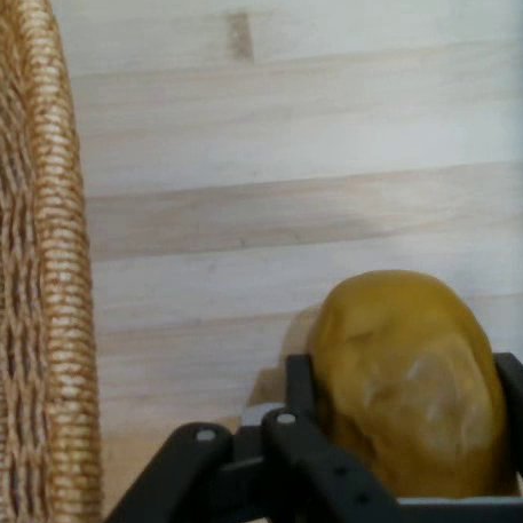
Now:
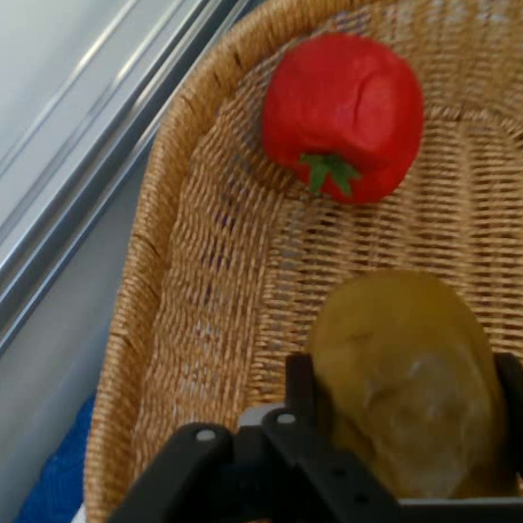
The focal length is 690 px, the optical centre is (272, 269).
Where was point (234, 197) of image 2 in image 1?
out of view
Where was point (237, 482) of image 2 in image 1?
moved
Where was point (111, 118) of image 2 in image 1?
out of view
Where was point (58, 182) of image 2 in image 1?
out of view
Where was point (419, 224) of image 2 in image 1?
out of view
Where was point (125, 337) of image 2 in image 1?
out of view
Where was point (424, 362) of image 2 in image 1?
moved
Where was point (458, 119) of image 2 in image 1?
out of view
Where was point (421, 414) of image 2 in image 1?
moved
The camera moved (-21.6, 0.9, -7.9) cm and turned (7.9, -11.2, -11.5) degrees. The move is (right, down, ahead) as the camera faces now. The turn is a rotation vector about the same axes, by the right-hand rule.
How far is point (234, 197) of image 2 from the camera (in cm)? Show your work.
Match in image 1: out of view, so can't triangulate
Depth: about 36.4 cm
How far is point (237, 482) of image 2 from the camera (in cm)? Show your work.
Match in image 1: it moved, so can't triangulate
Depth: about 13.0 cm
